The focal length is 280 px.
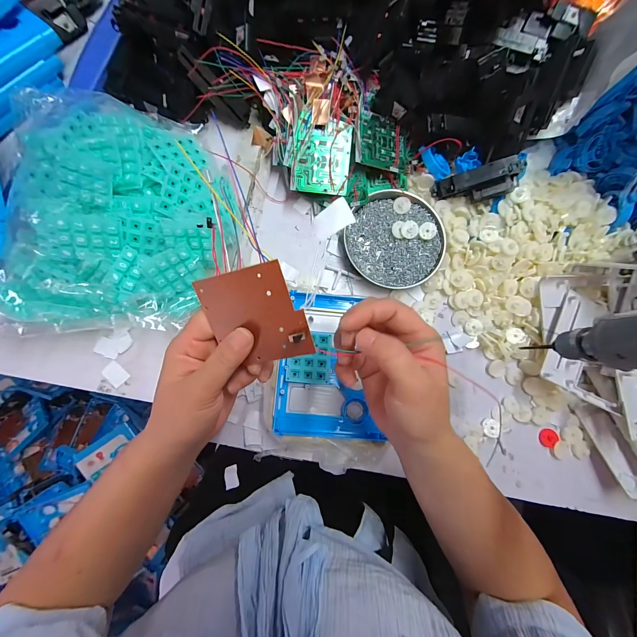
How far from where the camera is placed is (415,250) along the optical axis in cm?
39.2

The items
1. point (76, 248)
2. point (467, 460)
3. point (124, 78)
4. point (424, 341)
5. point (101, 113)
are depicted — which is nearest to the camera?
point (424, 341)

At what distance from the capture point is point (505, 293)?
1.257 feet

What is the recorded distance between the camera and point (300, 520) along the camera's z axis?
283 millimetres

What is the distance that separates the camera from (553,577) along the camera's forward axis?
26.2 cm

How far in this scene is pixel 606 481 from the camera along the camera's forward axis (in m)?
0.357

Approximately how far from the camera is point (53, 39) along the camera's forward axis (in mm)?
342

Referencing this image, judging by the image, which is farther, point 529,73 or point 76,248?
point 529,73

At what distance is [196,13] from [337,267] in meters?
0.351

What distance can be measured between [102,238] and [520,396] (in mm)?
547

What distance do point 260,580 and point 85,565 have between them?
147mm

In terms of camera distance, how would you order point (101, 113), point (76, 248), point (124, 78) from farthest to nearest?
point (124, 78) → point (101, 113) → point (76, 248)

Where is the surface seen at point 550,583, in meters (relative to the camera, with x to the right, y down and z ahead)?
(0.209, 0.239, 0.256)

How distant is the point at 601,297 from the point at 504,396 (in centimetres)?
18.7

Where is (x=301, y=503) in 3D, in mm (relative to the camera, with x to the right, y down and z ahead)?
(-18, 198, 304)

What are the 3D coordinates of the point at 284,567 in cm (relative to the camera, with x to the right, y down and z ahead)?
(-2.8, 20.2, 23.0)

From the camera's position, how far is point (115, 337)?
0.348 m

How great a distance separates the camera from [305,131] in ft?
1.168

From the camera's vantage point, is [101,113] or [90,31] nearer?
[101,113]

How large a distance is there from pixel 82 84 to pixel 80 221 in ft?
0.779

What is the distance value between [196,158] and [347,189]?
0.196m

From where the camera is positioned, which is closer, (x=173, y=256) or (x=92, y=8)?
(x=173, y=256)

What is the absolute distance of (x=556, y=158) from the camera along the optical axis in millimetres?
412
